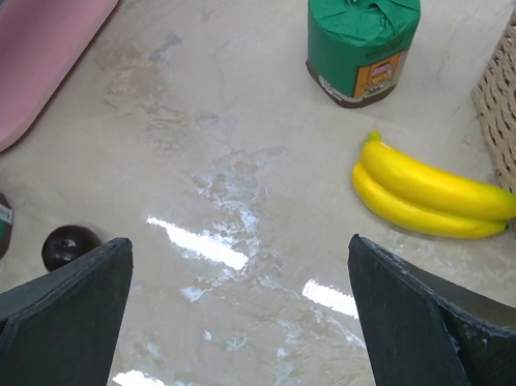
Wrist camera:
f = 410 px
Operator: Taking the yellow bananas seen at column 421, row 185 as zero, is the gripper's sideways error toward the camera's left or right?
Robot: left
Operator: Suppose the arm on whichever side of the frame is closer handles the tan wicker basket seen at column 514, row 118. Is that the left-side arm?
Robot: no
